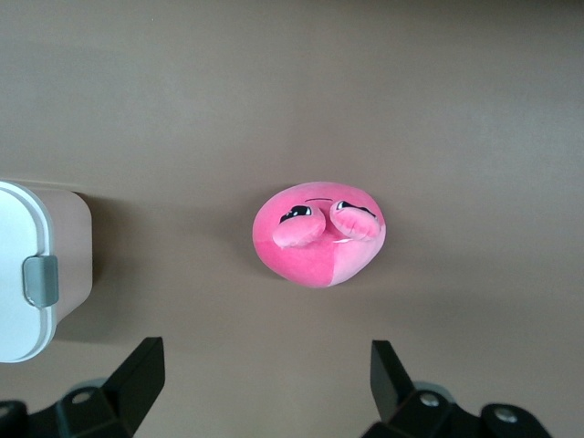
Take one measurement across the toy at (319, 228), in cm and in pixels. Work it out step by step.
Real size: about 13.9 cm
Edge pixels: (319, 182), (319, 286)
Apparent size = 286 - 182 = 104 px
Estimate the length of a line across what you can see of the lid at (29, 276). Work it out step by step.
Real size: about 21.3 cm
Edge pixels: (29, 191), (29, 358)
Apparent size = 358 - 191 = 167 px
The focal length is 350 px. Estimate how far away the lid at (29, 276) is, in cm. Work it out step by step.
Depth = focal length * real size / apparent size = 350 * 21.3 / 167 = 44.6 cm
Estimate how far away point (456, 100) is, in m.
0.535
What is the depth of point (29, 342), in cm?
43.4
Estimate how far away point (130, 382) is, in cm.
11.9
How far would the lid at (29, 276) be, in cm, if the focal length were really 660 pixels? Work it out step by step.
Depth = focal length * real size / apparent size = 660 * 21.3 / 167 = 84.2 cm
